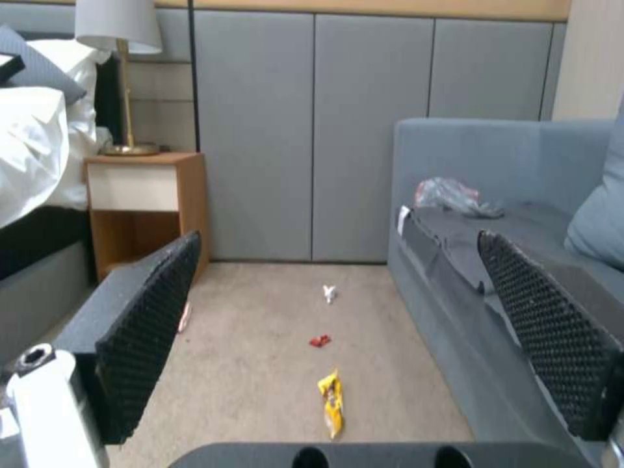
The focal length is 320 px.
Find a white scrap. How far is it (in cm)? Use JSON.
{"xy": [330, 290], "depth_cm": 137.4}
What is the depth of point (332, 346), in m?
1.089
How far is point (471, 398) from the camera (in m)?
0.811
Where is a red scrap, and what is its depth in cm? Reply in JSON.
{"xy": [319, 342], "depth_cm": 110.2}
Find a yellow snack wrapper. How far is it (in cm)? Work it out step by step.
Location: (330, 387)
Edges: (327, 376), (339, 431)
Size in the image = sqrt((339 - 327)^2 + (431 - 376)^2) = 56 px
Real size ≈ 14.0 cm
Distance from the camera = focal length * real size / size in the image = 320 * 14.0 / 56 = 80.0 cm
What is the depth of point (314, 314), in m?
1.259
